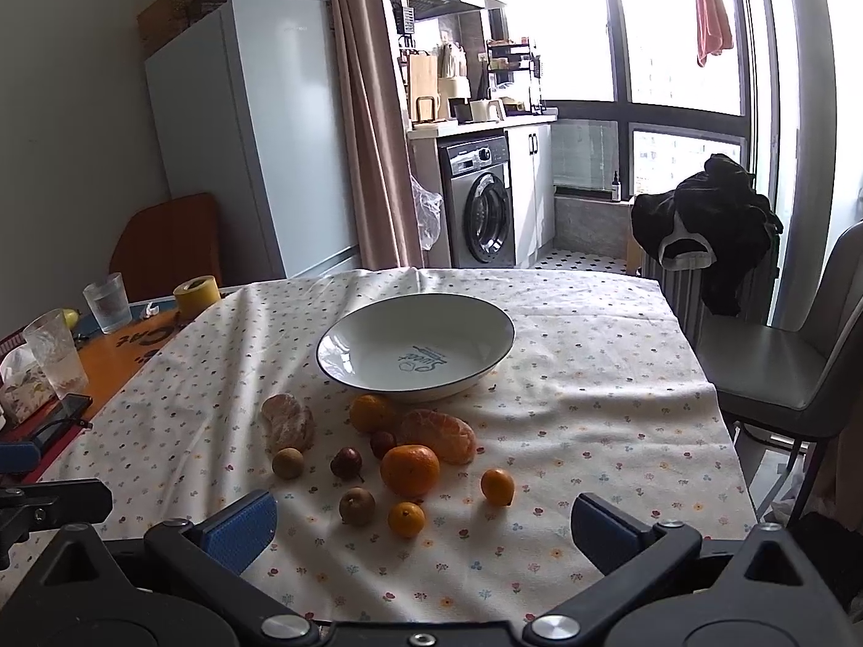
**Question:** Where in the image do you see an empty white bowl, and how far from the camera (in centimeters)? If it isn't there, say can't see it.
**Answer:** (415, 346), 53 cm

**Question:** Where in the image do you see a grey chair, and how far from the camera (in centimeters)? If it isn't there, say can't see it.
**Answer:** (802, 359), 89 cm

**Question:** Give your best guess for how wide the large mandarin near (409, 469) is. Roughly is fine. Tell me briefly. If it isn't there, say can't see it.
**Answer:** That'd be about 4 cm.

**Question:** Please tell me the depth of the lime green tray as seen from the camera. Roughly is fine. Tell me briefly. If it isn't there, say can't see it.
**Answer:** can't see it

